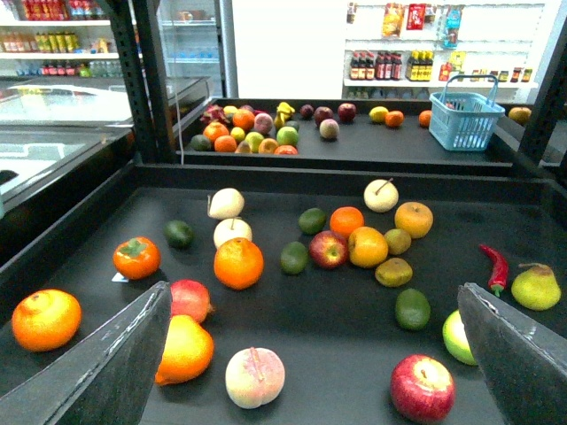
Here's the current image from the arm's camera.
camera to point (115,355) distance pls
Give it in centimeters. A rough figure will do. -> ~7 centimeters
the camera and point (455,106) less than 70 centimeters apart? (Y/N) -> N
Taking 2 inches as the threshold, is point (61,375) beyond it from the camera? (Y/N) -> Y
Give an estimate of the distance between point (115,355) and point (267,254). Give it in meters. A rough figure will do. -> ~0.72 meters
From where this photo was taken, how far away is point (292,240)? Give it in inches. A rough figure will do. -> ~33 inches
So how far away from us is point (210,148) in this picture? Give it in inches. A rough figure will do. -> ~51 inches
